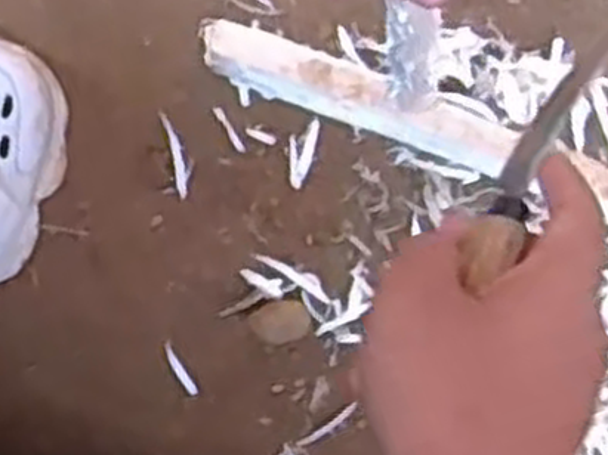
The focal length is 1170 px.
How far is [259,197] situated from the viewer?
0.643 meters

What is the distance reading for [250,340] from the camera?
2.093 ft

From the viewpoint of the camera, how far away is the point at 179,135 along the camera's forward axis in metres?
0.655

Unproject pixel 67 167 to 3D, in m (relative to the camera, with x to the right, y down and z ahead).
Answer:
(-0.133, -0.034, 0.658)

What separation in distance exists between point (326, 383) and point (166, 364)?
0.290 ft

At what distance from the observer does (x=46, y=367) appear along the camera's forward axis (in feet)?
2.125

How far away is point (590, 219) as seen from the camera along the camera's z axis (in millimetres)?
402

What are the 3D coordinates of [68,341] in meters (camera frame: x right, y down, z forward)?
(-0.130, 0.063, 0.647)

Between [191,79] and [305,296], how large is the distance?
13.9 centimetres

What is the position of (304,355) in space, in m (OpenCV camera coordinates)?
(0.000, 0.069, 0.638)

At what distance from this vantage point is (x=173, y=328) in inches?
25.36

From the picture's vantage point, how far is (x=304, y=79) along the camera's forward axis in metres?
0.643

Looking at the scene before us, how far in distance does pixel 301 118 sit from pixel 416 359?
12.84 inches

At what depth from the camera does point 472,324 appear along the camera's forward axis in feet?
1.156

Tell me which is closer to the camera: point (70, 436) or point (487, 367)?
point (487, 367)

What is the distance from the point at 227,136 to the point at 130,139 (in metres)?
0.055

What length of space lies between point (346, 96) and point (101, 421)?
227mm

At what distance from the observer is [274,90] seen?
2.134ft

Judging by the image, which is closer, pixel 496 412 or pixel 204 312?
pixel 496 412

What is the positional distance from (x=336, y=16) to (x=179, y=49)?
0.091 metres
